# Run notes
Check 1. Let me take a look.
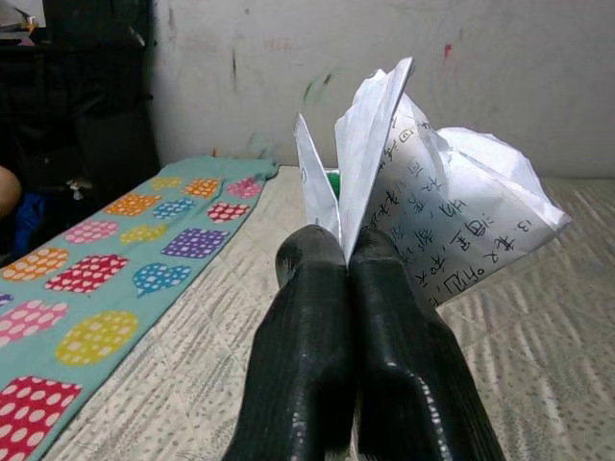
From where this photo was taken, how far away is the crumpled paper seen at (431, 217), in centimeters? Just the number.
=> 10.8
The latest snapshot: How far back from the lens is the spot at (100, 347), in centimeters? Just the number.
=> 66.1
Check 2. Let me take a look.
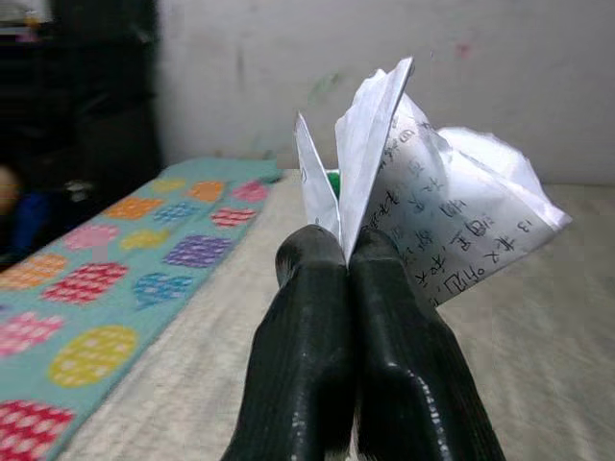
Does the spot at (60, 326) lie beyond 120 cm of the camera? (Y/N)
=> N
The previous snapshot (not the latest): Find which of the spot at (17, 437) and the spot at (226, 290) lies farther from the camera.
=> spot at (226, 290)
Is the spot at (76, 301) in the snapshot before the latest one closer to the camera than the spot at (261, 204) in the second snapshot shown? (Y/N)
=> Y
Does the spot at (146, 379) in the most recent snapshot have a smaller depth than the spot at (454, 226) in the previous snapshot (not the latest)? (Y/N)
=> N
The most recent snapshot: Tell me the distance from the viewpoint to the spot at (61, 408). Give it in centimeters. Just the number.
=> 55.9
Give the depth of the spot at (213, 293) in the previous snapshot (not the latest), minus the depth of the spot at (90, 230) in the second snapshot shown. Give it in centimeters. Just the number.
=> -23.9
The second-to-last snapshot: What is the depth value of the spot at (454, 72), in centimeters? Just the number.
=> 118.3
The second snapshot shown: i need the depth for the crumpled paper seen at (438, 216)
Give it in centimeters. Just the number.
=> 10.9
